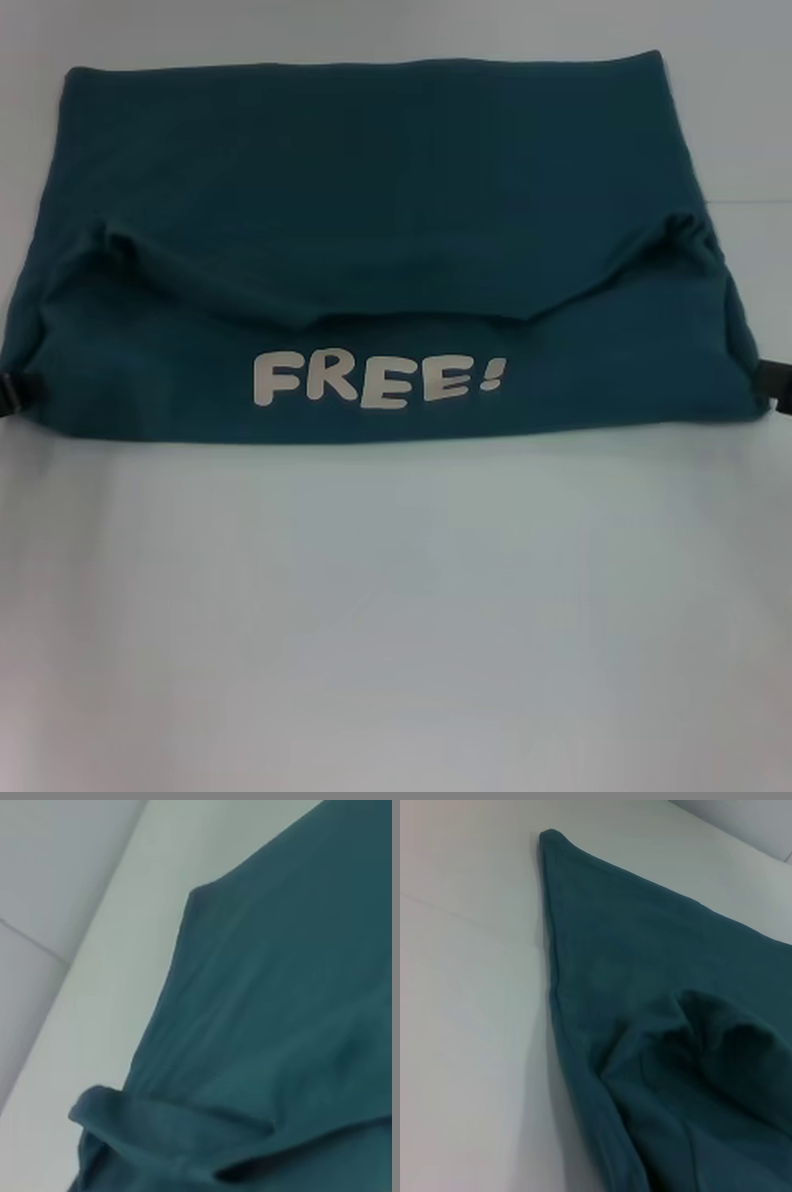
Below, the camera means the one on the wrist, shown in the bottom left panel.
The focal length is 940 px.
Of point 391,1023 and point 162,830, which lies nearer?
point 391,1023

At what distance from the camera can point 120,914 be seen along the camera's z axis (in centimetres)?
101.7

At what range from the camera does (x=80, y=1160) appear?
26.93 inches

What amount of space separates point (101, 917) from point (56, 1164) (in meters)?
0.391

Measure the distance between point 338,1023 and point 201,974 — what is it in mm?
221

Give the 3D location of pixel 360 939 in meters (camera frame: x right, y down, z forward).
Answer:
(0.095, -0.033, 0.539)

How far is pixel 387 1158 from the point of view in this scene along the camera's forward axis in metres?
0.411

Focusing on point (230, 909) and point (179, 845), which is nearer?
point (230, 909)

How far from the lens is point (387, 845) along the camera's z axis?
577 millimetres

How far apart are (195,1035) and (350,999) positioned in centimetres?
17.1

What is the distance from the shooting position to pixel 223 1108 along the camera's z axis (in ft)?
1.849

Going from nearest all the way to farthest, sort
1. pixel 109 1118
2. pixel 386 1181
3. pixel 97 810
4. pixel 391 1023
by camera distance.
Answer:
pixel 386 1181, pixel 391 1023, pixel 109 1118, pixel 97 810

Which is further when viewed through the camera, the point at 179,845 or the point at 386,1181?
the point at 179,845

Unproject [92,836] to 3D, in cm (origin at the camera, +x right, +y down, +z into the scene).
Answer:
(-12.5, -19.3, 114.4)

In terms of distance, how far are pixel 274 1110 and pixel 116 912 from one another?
22.33 inches

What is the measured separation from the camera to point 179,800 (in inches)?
42.61

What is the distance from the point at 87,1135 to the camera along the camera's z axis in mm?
689

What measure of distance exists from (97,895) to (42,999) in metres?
0.151

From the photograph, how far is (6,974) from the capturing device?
1041 millimetres

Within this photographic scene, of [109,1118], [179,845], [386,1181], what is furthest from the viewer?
[179,845]

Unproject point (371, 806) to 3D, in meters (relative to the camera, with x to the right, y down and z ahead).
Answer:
(0.119, -0.129, 0.630)

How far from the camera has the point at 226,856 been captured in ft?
2.724

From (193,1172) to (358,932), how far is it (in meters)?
0.168
